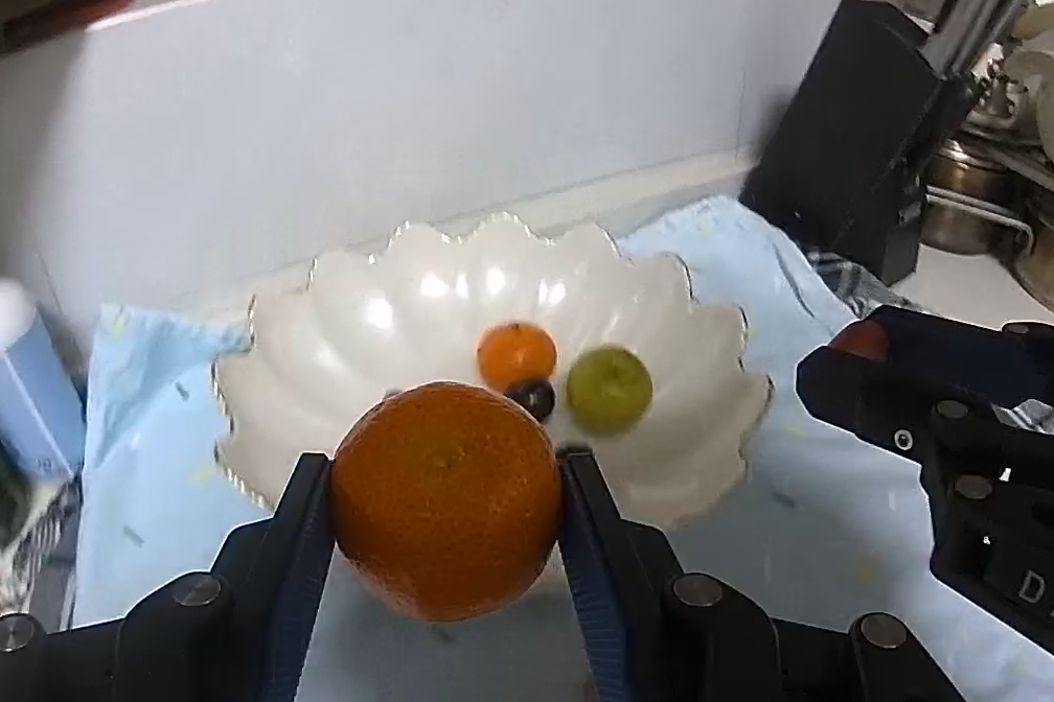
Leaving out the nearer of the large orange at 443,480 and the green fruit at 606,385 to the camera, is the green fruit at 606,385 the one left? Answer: yes
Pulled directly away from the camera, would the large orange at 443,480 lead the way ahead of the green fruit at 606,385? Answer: no
